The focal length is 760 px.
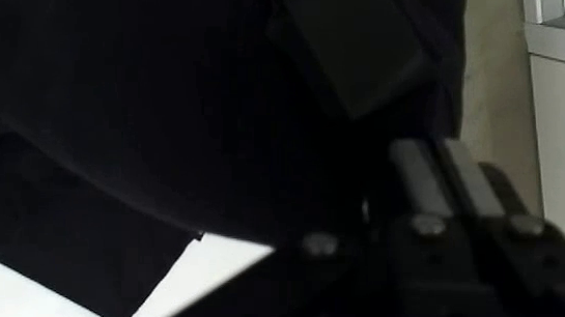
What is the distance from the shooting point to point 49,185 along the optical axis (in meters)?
0.550

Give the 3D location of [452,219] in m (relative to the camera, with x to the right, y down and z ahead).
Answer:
(0.030, 0.011, 0.134)

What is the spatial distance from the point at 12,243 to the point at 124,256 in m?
0.081

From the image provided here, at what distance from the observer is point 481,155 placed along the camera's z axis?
60.63 inches

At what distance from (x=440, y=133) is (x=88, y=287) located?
458mm

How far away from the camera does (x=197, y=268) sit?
61.5cm

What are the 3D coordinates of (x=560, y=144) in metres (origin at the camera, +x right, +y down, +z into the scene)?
(0.535, -0.028, 1.460)

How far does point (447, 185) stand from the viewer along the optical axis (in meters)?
0.148

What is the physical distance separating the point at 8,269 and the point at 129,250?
0.283 ft

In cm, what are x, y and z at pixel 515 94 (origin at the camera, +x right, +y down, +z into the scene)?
(47.0, -12.9, 152.4)

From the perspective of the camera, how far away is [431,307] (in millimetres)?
102

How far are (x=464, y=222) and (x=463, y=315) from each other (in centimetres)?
3.9

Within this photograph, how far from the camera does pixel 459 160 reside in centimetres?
15.6

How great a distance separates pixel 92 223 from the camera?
1.863ft

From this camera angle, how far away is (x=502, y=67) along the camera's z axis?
1.497 meters

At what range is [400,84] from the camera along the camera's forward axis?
0.556 ft
